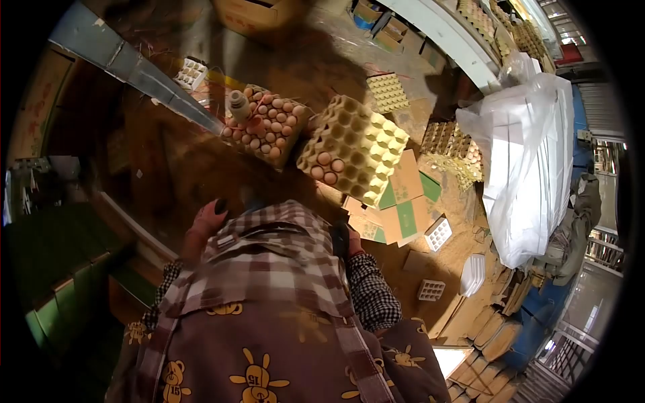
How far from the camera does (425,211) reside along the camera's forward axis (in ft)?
3.319

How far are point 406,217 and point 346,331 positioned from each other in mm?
903

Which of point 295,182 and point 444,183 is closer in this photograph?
point 295,182

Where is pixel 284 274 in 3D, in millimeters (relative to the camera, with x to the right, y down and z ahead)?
(-39, 85, 227)

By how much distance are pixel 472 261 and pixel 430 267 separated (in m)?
0.615

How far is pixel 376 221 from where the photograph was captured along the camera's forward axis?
3.242 feet

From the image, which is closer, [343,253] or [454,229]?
[343,253]

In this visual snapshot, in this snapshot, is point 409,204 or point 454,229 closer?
point 409,204

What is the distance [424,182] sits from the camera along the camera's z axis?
130.7 centimetres

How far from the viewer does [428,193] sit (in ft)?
4.317

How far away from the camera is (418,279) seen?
154.9cm

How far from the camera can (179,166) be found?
1077 mm

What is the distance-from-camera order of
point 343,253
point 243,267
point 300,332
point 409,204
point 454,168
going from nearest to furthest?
point 300,332 < point 243,267 < point 343,253 < point 409,204 < point 454,168

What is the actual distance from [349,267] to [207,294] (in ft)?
1.208

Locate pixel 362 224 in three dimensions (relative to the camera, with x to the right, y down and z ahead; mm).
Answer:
(242, 128, 1106)

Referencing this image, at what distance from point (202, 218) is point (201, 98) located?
104.2 cm

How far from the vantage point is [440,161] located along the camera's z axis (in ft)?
4.276

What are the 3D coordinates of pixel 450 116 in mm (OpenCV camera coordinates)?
(1173, -756, 1441)

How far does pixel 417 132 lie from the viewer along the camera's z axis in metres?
1.372

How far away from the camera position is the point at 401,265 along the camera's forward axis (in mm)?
1504

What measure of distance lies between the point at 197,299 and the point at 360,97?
1.418 metres

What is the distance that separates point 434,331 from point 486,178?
1.911 m

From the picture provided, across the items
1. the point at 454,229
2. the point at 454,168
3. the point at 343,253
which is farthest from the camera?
the point at 454,229
